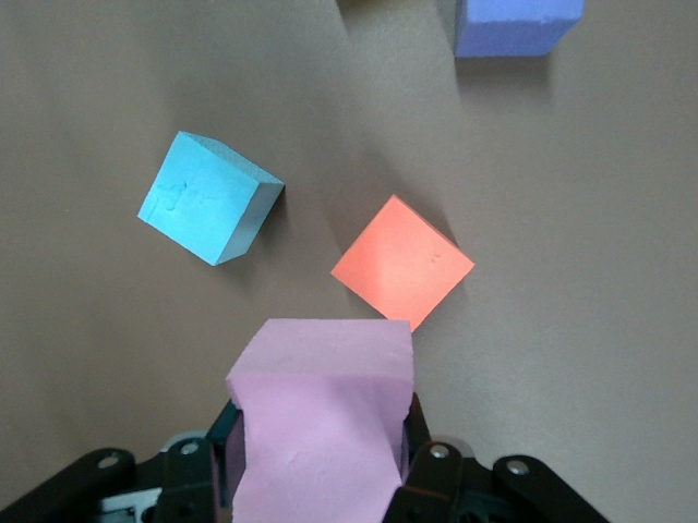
Side to side, the width of the orange block located at column 400, row 264 is about 6.1 centimeters.
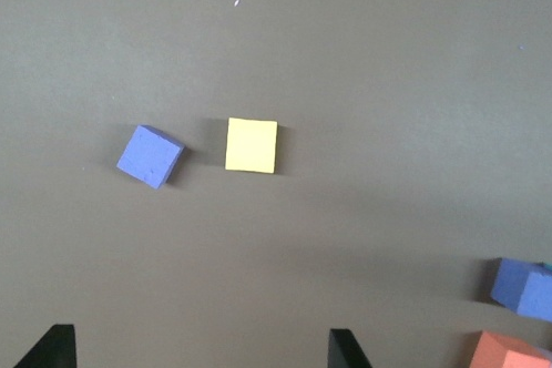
Side to side, the width of the yellow block located at column 252, row 136 is about 5.9 centimeters.
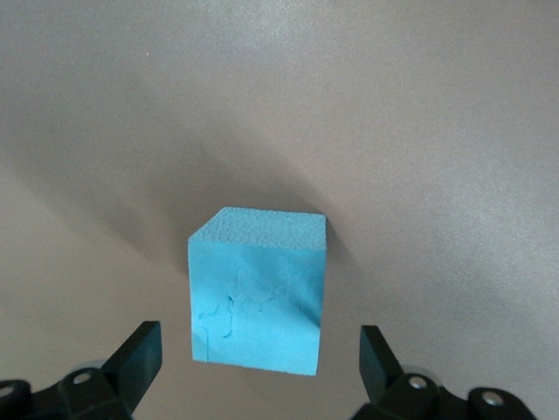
Side to side, the width of the light blue block is about 5.7 centimeters.
